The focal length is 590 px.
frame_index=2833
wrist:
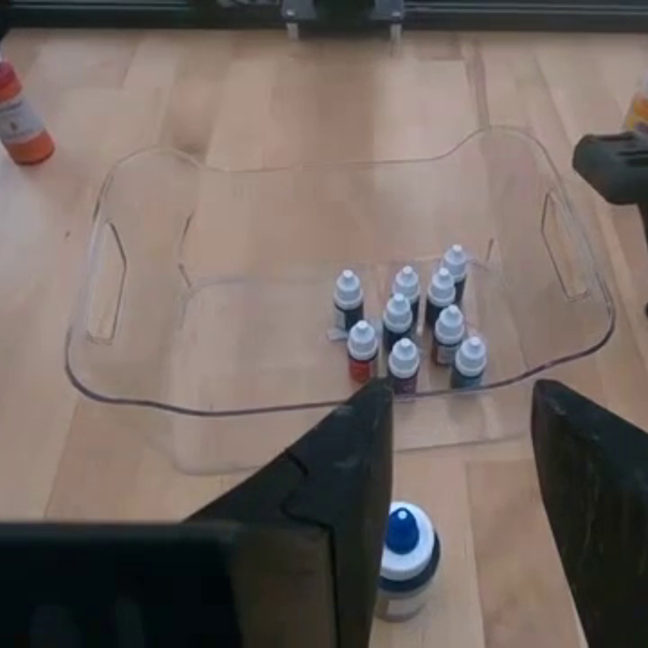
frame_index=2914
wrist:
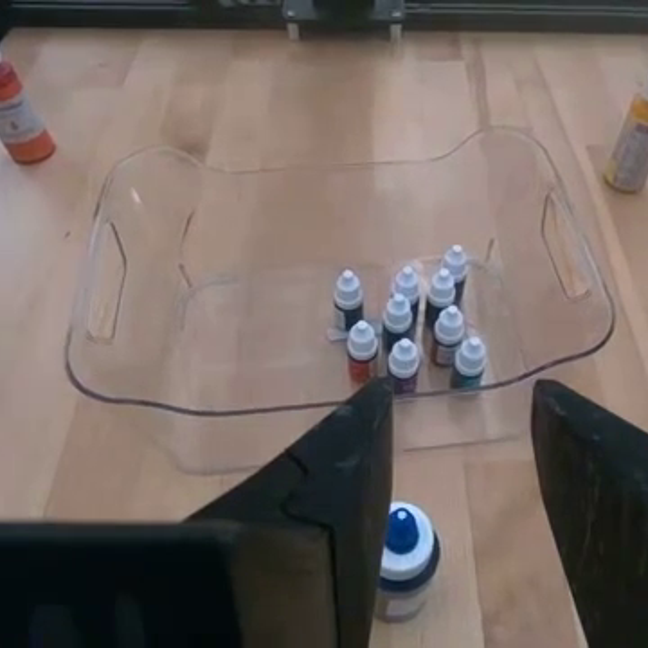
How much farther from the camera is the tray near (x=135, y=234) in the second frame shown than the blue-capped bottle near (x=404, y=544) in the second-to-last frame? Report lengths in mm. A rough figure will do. 145 mm
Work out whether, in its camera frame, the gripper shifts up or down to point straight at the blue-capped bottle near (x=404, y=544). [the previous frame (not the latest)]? Down
